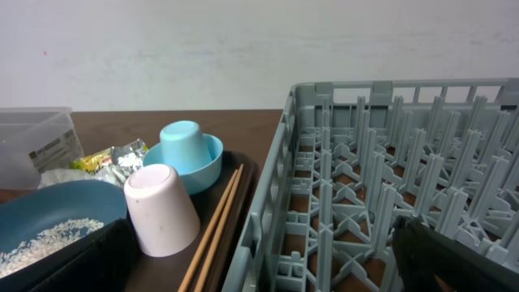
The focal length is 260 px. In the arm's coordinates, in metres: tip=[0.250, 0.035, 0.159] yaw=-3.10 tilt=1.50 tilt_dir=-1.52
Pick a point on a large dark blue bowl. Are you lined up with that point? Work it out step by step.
Large dark blue bowl: at (82, 199)
Spot straight below the gripper: below the picture
Error right in the picture ~ -0.246 m
Error up in the picture ~ 0.197 m
Picture right, in the arm's axes = (cos(yaw), sin(yaw)) = (cos(-3.10), sin(-3.10)) = (-0.999, -0.042)
Picture up, in the arm's axes = (-sin(yaw), cos(yaw)) = (0.042, -0.999)
Move = error right * picture right + error up * picture up = -0.246 * (-0.999, -0.042) + 0.197 * (0.042, -0.999) = (0.254, -0.186) m
Target = tip + move = (0.250, 0.035) + (0.254, -0.186) = (0.504, -0.151) m
Distance to move = sqrt(0.254**2 + (-0.186)**2) = 0.315 m
Lined up (within 0.02 m)? 0.315 >= 0.02, so no
